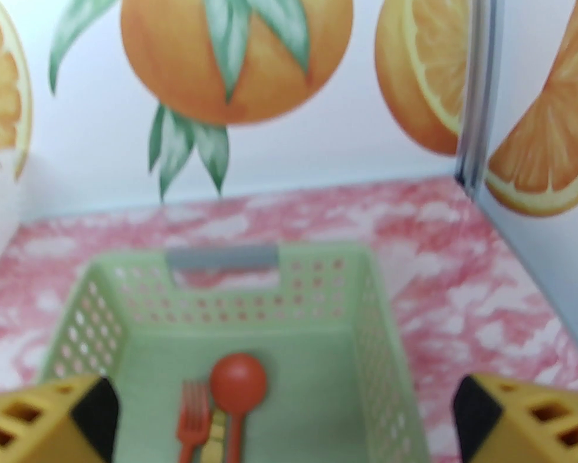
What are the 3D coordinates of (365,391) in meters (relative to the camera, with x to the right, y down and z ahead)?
(0.054, 0.112, 0.256)

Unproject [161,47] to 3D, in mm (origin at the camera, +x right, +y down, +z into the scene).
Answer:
(-145, -208, 395)

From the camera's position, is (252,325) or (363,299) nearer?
(363,299)

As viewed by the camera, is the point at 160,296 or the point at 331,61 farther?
the point at 331,61

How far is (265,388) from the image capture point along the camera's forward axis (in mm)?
260

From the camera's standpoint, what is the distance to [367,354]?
0.832 ft

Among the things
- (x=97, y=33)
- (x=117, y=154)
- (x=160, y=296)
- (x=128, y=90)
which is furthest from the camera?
(x=117, y=154)

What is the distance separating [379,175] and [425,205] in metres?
0.09

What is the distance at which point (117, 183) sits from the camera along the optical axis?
489 mm

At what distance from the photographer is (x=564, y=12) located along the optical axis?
0.27m

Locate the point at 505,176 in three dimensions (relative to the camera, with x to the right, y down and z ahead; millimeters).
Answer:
(281, -69, 449)

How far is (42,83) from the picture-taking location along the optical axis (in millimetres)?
393

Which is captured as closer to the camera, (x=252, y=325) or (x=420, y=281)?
(x=252, y=325)

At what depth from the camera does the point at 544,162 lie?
36.6cm

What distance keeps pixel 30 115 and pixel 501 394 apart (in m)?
0.55

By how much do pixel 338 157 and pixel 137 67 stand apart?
0.28 meters

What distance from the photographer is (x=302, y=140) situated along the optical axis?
48.4 cm

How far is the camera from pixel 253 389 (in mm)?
254

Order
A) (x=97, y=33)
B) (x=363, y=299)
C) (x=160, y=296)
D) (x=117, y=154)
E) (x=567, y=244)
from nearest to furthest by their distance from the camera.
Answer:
(x=363, y=299), (x=160, y=296), (x=567, y=244), (x=97, y=33), (x=117, y=154)

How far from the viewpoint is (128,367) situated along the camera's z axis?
0.28 m

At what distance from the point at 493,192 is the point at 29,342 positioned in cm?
58.2

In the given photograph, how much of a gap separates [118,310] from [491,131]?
48.7 centimetres

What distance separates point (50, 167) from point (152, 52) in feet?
0.71
